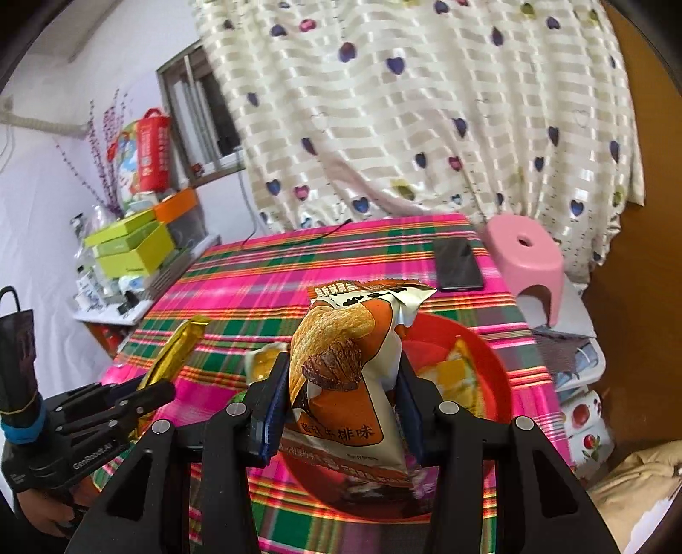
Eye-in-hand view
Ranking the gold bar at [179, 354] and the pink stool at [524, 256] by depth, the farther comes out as the pink stool.
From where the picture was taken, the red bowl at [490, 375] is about 22.2 centimeters away.
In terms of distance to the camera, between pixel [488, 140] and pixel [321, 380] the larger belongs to pixel [488, 140].
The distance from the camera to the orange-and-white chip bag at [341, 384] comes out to 8.8 centimeters.
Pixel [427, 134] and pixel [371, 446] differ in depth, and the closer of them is pixel [371, 446].
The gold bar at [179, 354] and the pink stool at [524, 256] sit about 63.9 centimeters from each other.
